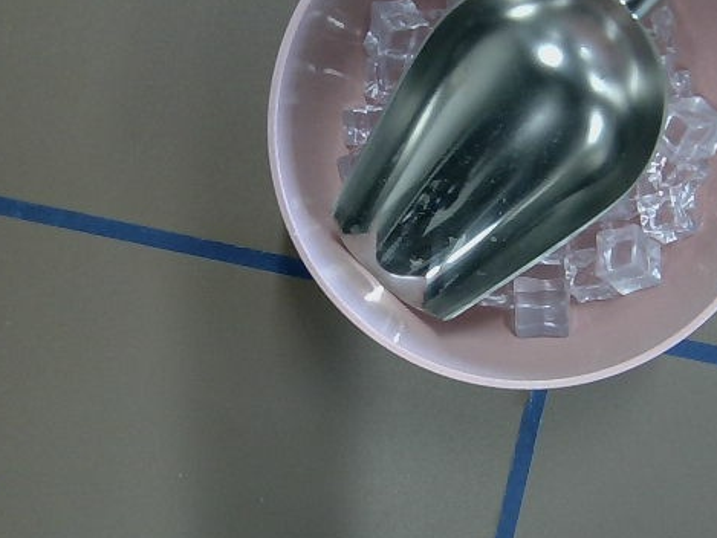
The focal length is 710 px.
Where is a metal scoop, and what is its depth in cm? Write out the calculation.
Position in the image: (522, 123)
Edges: (442, 22), (651, 154)
Size in pixels = √((651 − 442)² + (154 − 22)²) = 247 px
True size ≈ 9.4 cm
Depth = focal length × true size / size in pixels = 710 × 9.4 / 247 = 27.0 cm
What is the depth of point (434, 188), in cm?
29.2
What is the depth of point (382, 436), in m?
0.378
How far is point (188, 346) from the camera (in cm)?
37.8
